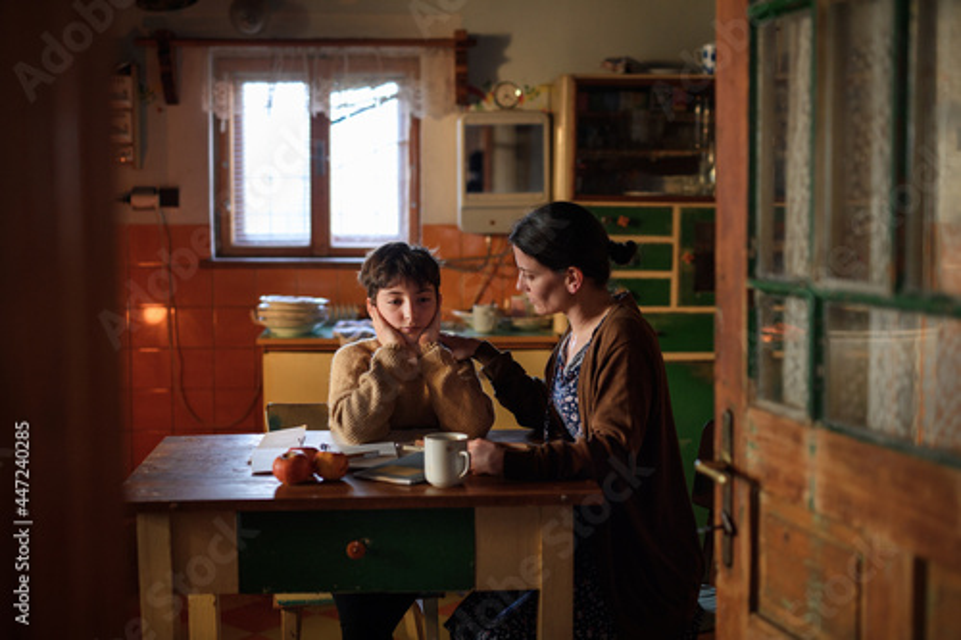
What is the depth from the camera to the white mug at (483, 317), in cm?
420.3
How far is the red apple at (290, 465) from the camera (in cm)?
187.8
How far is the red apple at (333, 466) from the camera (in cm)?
190.4
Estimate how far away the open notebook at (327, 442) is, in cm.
216.2
